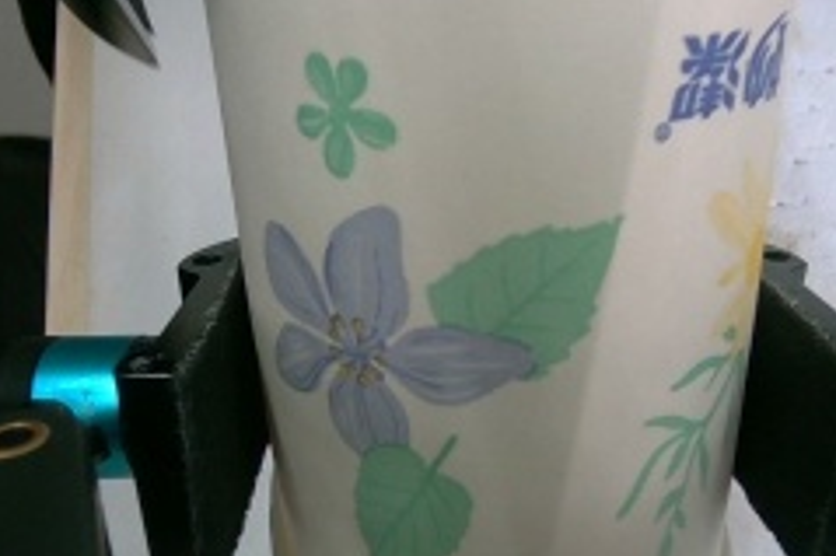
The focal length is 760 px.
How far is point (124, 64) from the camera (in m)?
0.225
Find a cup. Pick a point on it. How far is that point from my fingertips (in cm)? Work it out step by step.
Where the fingertips would meet: pixel (482, 375), depth: about 11.2 cm
Cup: pixel (498, 75), depth: about 6.0 cm
Ahead = object depth - fingertip depth = 6.0 - 11.2 = -5.2 cm
Right of the fingertips: about -0.3 cm
Down from the fingertips: about -2.7 cm
Distance = sqrt(ahead^2 + right^2 + down^2) = sqrt((-5.2)^2 + (-0.3)^2 + (-2.7)^2) = 5.9 cm
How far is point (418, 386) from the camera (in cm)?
7.3
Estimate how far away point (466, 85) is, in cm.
6.0
